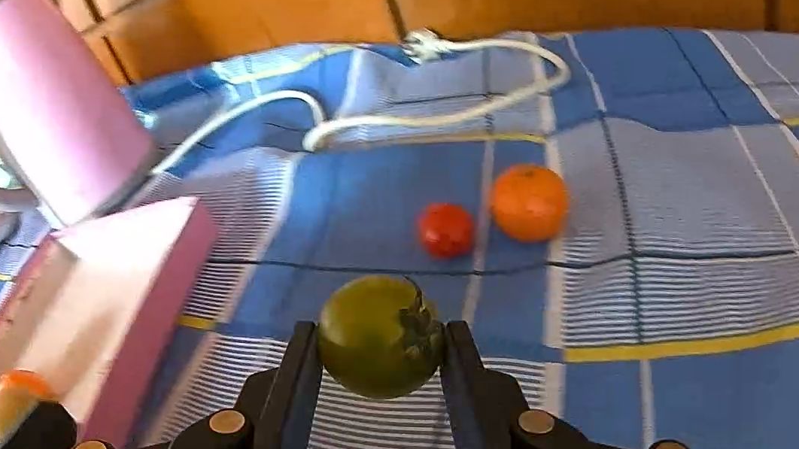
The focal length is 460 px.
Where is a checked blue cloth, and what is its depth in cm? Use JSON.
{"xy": [729, 211], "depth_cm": 18.9}
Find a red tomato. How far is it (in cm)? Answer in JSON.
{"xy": [445, 229], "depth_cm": 22.4}
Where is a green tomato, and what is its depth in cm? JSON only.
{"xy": [379, 336], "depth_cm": 10.5}
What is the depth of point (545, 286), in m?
0.201
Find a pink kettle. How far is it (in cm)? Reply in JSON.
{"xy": [44, 106], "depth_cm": 32.5}
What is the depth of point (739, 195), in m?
0.193
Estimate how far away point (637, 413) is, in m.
0.140
